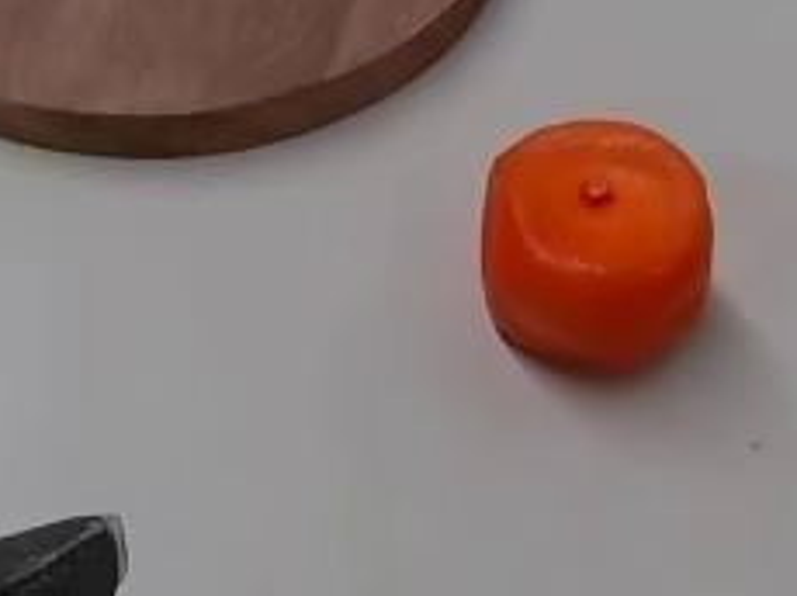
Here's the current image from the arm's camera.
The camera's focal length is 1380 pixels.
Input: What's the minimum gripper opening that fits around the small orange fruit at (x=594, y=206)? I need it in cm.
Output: I'd estimate 3.5 cm.
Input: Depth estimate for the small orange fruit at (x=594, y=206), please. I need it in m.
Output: The camera is 0.213 m from the small orange fruit at (x=594, y=206).
